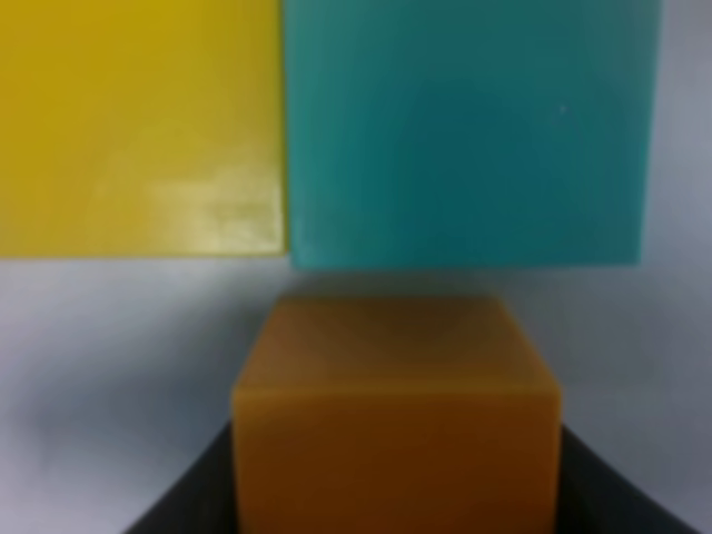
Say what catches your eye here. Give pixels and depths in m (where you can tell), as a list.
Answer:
- teal cube (466, 134): 0.076 m
- yellow cube (140, 124)
- orange cube (396, 433)

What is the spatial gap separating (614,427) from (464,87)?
60mm

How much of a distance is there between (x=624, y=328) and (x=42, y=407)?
0.105 meters

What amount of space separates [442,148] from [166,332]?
67 millimetres

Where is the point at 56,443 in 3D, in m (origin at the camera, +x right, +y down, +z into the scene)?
(-0.056, 0.032, 0.126)

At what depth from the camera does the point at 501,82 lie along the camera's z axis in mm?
75

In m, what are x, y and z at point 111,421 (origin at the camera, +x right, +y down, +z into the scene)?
(-0.045, 0.028, 0.125)

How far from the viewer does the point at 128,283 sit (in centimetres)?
12.0

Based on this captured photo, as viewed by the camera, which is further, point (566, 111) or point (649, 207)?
point (649, 207)

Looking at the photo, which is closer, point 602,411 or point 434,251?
point 434,251

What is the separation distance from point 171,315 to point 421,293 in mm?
44

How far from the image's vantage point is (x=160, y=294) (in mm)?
120

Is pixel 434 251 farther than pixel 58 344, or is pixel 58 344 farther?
pixel 58 344

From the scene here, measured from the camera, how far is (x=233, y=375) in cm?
12.2

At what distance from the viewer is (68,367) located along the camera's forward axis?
0.403 feet

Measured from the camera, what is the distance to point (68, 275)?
0.394 feet

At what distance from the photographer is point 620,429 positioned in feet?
0.338

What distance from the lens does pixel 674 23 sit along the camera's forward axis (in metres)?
0.109
